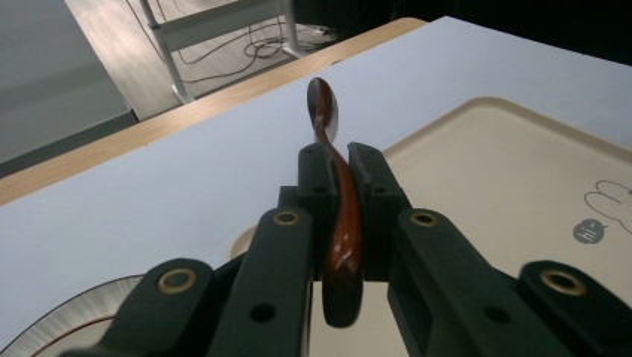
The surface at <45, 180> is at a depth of 421mm.
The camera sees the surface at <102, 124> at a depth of 1598mm.
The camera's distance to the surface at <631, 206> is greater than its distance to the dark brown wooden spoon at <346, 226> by 202mm.
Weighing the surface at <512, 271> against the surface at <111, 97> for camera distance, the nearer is the surface at <512, 271>.
